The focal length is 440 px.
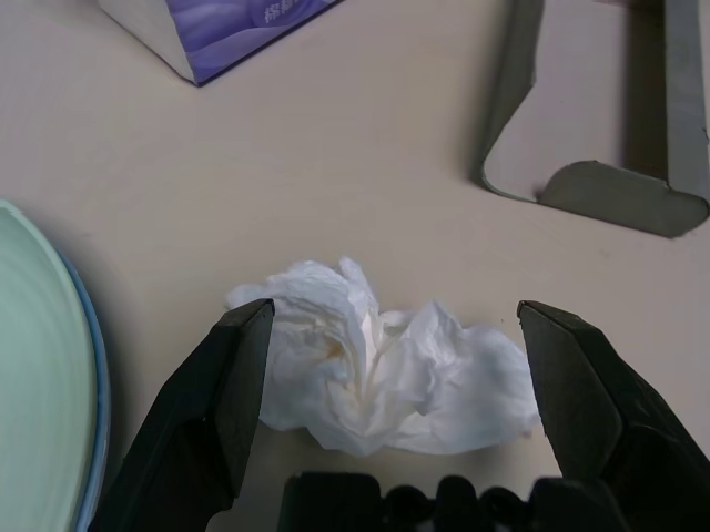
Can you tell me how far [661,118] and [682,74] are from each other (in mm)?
27

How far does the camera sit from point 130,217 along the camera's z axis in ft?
0.573

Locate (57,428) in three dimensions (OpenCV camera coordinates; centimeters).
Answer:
(-9.0, 4.8, 12.9)

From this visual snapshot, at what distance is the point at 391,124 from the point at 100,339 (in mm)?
144

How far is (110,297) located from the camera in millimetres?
159

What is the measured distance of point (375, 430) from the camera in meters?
0.127

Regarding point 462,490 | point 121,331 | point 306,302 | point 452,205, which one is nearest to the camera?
point 462,490

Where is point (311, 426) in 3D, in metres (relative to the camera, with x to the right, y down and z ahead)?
(-0.014, 0.047, 0.131)

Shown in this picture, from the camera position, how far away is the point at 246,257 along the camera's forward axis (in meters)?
0.167

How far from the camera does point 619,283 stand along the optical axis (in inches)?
6.37

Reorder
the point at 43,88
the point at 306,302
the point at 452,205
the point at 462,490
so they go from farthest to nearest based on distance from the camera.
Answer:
the point at 43,88, the point at 452,205, the point at 306,302, the point at 462,490

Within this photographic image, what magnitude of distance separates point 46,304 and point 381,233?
120 mm

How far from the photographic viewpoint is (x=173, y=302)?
159mm

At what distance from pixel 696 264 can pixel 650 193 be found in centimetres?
3.5

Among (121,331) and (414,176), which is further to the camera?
(414,176)

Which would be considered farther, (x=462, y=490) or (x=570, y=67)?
(x=570, y=67)

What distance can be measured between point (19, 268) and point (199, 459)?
118 millimetres

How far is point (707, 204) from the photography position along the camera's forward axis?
15.2 cm

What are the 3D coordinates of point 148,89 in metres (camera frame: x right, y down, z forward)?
(-0.100, -0.087, 0.207)

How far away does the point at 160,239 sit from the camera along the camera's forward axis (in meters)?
0.170

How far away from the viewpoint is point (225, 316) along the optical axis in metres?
0.104

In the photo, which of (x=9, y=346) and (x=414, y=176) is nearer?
(x=9, y=346)

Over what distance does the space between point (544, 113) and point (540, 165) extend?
0.031 metres
